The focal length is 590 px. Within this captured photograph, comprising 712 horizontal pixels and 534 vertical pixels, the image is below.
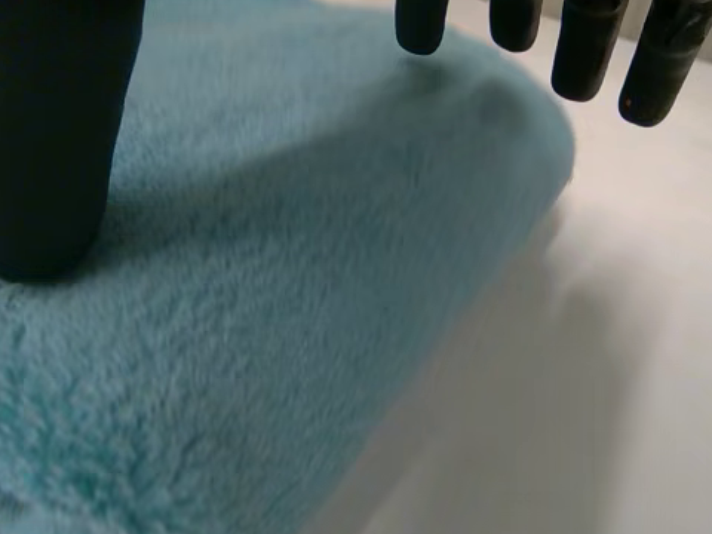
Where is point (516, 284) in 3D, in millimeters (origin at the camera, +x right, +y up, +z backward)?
(75, -8, -268)

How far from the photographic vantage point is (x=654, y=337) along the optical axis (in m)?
0.25

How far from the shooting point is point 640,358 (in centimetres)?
23.6

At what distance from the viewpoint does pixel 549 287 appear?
26.7 centimetres

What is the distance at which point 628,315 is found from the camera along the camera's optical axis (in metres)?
0.26

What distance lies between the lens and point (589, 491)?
192mm

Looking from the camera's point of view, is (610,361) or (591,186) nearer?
(610,361)

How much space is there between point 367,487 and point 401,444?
0.79 inches

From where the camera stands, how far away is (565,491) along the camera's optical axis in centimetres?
19.2

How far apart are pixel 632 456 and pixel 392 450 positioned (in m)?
0.09

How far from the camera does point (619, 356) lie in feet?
0.77

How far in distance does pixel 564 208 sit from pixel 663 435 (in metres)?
0.15

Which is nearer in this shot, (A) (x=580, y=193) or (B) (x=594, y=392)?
(B) (x=594, y=392)

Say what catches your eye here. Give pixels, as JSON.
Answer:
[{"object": "towel", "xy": [255, 291]}]

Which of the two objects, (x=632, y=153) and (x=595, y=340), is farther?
(x=632, y=153)

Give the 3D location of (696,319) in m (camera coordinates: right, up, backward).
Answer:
(0.155, -0.024, -0.255)

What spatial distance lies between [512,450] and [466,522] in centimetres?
3.2

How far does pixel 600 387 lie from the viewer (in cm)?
22.3
